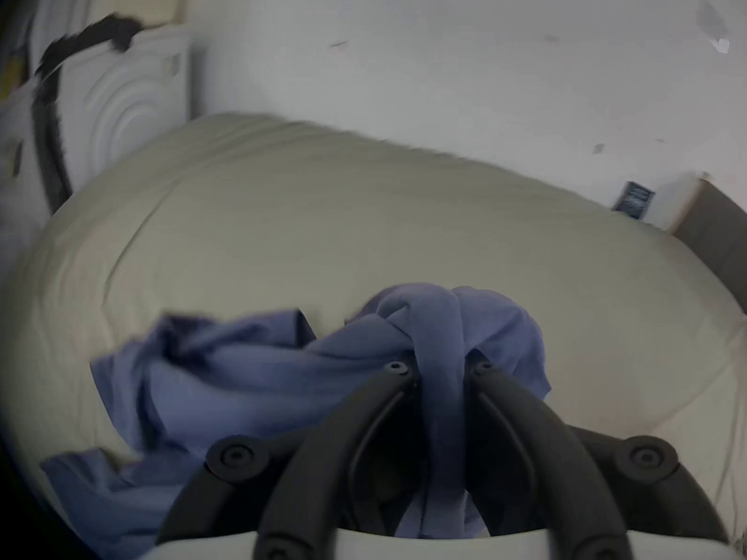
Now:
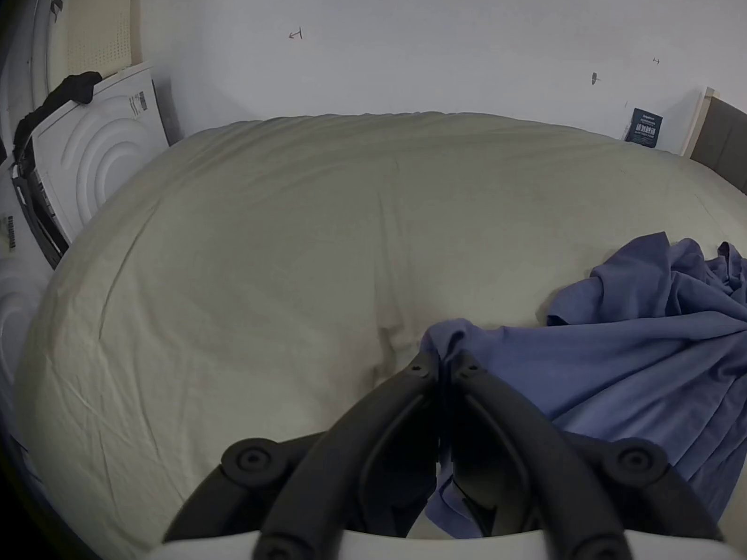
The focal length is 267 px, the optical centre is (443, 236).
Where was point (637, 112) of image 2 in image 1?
[630, 184]
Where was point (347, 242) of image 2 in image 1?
[364, 270]
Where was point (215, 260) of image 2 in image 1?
[239, 259]
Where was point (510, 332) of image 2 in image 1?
hidden
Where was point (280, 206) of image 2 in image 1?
[303, 221]
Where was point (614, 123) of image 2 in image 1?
[605, 191]
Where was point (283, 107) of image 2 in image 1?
[308, 111]
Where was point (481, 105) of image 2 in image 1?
[491, 155]
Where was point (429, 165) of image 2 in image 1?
[439, 211]
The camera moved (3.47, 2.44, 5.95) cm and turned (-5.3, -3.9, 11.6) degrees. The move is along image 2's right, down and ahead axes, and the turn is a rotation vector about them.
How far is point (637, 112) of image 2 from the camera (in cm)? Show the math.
Match in image 1: (630, 184)
Lens distortion: too large to triangulate
Depth ≈ 78.2 cm
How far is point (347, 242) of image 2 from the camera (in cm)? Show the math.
Match in image 1: (364, 270)
Lens distortion: small
With the camera's turn undone = (364, 270) rotated by (5.3, 3.9, -11.6) degrees = (390, 258)
Shift in x = 390 - 347 = 43 px
Pixels from centre = 390 - 443 = -53 px
Depth = (focal length × move right - pixels from centre × move ahead) / shift = (267 × 3.47 - (-53) × 5.95) / 43 = (926.49 - (-315.35)) / 43 = 1241.84 / 43 = 28.9 cm
